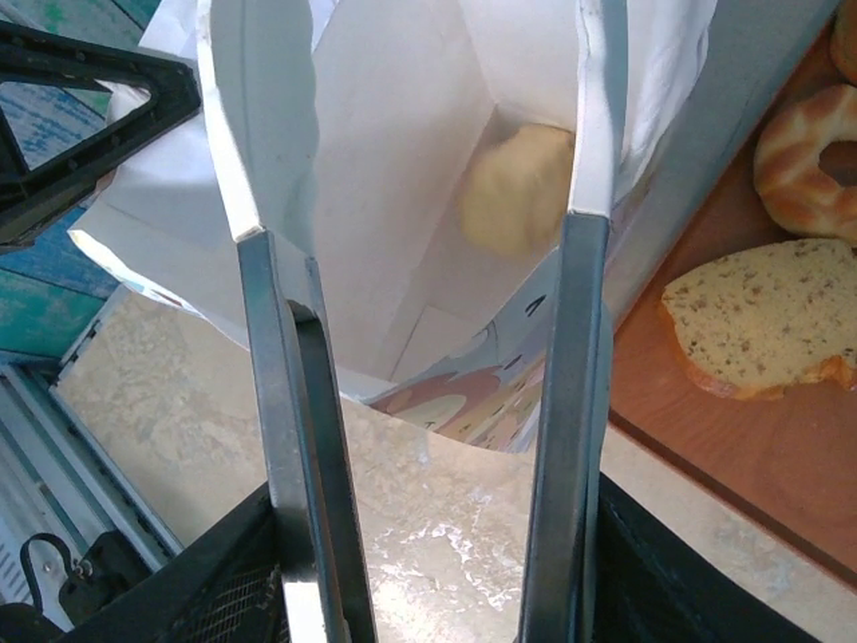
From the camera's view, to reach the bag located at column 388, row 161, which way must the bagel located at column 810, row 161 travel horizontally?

left

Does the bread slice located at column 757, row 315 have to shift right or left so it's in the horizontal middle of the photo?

left

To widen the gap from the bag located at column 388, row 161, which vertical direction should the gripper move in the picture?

down

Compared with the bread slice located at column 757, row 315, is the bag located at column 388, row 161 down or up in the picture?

up

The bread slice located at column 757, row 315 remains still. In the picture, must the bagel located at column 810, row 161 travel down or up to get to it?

down

